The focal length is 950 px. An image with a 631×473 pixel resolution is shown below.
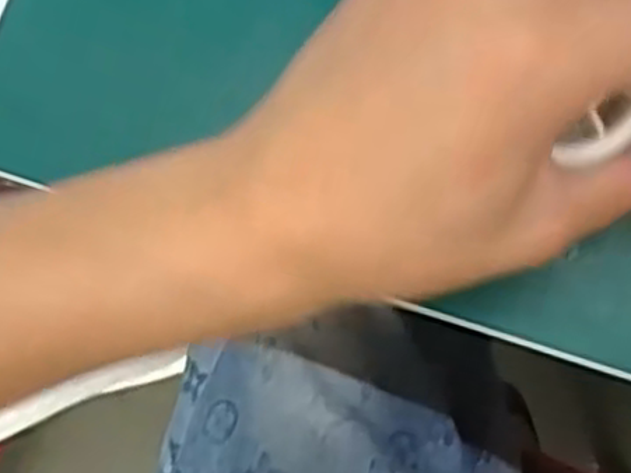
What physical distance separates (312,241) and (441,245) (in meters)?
0.029

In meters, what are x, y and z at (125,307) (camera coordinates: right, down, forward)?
(-0.040, 0.015, 0.215)

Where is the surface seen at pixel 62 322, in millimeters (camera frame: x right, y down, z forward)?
(-52, 18, 211)

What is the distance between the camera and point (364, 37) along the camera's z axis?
219 millimetres

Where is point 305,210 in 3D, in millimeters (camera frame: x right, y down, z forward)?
(-1, -6, 214)

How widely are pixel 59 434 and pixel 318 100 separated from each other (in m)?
0.887

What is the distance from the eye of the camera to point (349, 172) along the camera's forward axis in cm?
21.1

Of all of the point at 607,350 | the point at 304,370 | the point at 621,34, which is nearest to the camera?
the point at 621,34

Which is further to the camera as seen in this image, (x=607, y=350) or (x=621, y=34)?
(x=607, y=350)

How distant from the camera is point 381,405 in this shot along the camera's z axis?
497 mm

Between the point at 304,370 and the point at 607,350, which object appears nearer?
the point at 607,350

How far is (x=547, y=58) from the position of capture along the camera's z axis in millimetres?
194

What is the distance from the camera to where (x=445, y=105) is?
0.200 meters

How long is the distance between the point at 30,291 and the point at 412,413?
32.5cm

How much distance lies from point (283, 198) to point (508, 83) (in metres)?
0.057

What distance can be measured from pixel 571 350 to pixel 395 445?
22.3 cm

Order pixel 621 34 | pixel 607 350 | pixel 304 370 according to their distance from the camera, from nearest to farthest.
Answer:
pixel 621 34
pixel 607 350
pixel 304 370

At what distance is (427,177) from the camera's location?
205 mm

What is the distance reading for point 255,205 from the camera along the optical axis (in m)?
0.217

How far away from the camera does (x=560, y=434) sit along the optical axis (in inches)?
39.94

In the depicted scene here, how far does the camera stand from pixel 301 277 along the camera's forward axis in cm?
21.8

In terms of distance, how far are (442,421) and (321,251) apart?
316 millimetres
